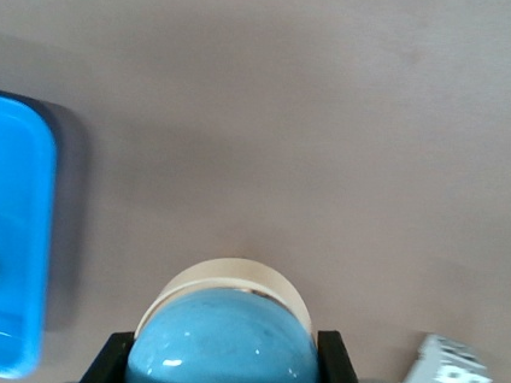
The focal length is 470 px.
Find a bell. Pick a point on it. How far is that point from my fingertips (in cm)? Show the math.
Where the fingertips would meet: pixel (225, 351), depth ≈ 16.4 cm
Bell: pixel (223, 366), depth ≈ 12.1 cm
Forward = object depth - fingertip depth = 12.1 - 16.4 = -4.3 cm
Right of the fingertips ≈ 0.2 cm
Down from the fingertips ≈ -1.1 cm
Distance = √(forward² + right² + down²) = √((-4.3)² + 0.2² + (-1.1)²) = 4.4 cm
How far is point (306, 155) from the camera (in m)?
0.364
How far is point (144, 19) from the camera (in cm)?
34.7
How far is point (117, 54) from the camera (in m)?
0.357
